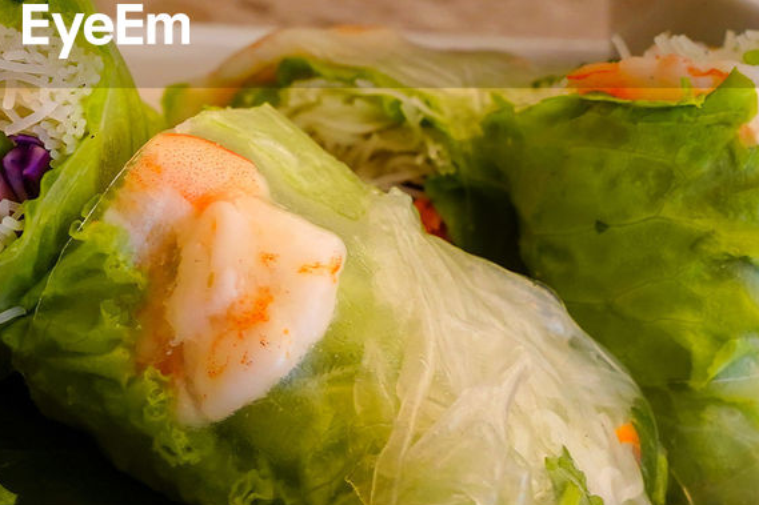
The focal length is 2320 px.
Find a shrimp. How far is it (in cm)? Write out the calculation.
Location: (223, 276)
Endpoints: (175, 132), (260, 396)
Size in pixels = √((260 - 175)² + (396 - 132)²) = 277 px
True size ≈ 4.2 cm
Depth = focal length · true size / size in pixels = 2320 · 4.2 / 277 = 35.2 cm
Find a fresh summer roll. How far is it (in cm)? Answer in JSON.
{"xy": [707, 269], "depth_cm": 38.2}
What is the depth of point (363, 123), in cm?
42.7
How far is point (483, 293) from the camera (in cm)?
38.5
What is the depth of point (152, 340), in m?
0.362
